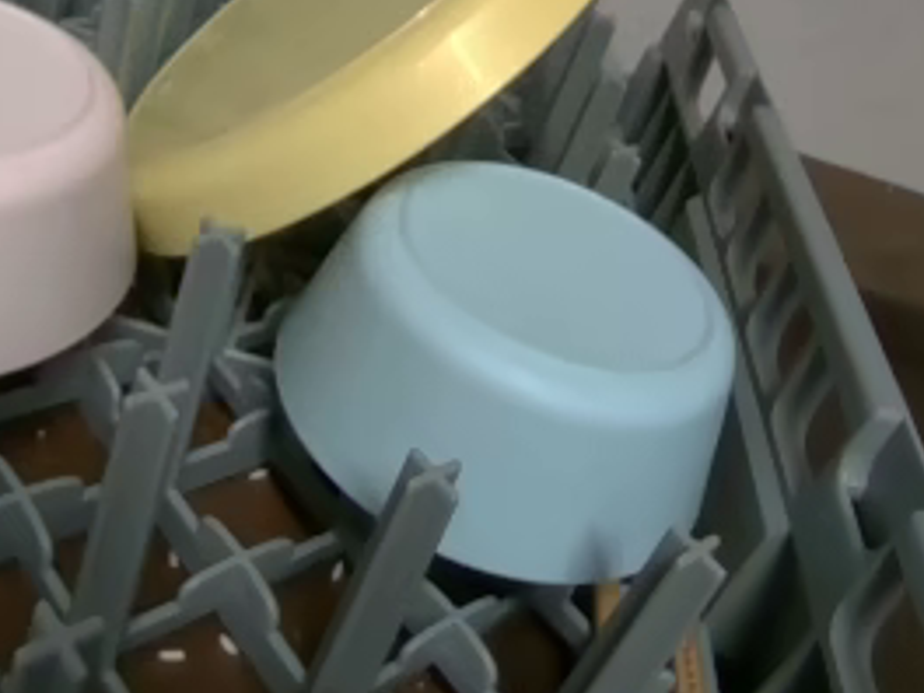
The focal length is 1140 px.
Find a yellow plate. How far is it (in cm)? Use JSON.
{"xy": [400, 19], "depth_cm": 29.1}
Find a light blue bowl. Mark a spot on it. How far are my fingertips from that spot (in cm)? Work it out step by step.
Where the fingertips would meet: at (392, 596), depth: about 9.5 cm
Light blue bowl: at (509, 344), depth: about 24.4 cm
Ahead = object depth - fingertip depth = 24.4 - 9.5 = 14.9 cm
Right of the fingertips: about 2.3 cm
Down from the fingertips: about -0.1 cm
Distance = sqrt(ahead^2 + right^2 + down^2) = sqrt(14.9^2 + 2.3^2 + (-0.1)^2) = 15.1 cm
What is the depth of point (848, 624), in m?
0.245
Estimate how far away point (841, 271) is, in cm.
31.2
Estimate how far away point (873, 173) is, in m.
0.638
